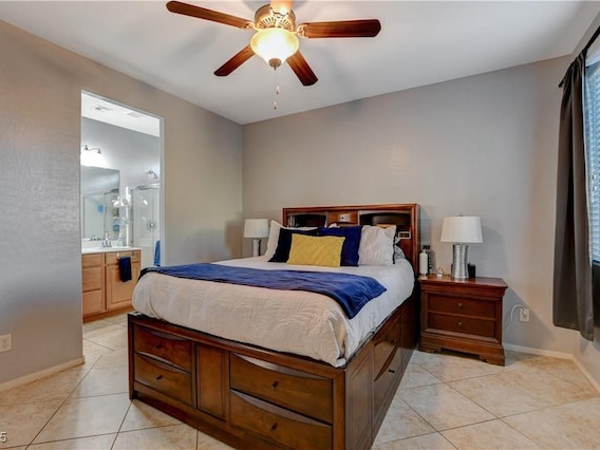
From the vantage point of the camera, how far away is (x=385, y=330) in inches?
80.1

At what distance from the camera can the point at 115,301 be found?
4.09 m

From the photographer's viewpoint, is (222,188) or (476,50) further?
(222,188)

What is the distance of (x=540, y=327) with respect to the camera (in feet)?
9.93

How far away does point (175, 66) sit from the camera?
9.66ft

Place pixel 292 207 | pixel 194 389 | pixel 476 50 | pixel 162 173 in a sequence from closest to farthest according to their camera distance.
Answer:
pixel 194 389
pixel 476 50
pixel 162 173
pixel 292 207

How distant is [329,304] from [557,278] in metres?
2.32

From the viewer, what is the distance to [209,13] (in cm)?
181

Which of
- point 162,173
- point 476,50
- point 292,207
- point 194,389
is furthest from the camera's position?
point 292,207

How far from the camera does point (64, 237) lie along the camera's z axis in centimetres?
261

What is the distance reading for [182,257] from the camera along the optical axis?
3.73 meters

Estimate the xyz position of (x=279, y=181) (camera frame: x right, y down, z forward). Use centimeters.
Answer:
(-31, -63, 446)

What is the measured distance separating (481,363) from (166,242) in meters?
3.38

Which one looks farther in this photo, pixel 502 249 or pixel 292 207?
pixel 292 207

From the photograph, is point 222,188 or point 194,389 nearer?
point 194,389

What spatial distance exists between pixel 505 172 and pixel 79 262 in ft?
13.6

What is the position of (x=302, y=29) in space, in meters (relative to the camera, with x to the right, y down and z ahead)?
(0.01, -1.23, 1.95)

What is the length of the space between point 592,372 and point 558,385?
11.3 inches

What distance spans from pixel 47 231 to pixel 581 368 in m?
4.58

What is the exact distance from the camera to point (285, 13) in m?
1.86

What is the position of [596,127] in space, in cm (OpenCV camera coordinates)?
(224, -74, 247)

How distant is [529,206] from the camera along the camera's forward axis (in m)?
3.07

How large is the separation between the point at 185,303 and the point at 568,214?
3.03 meters
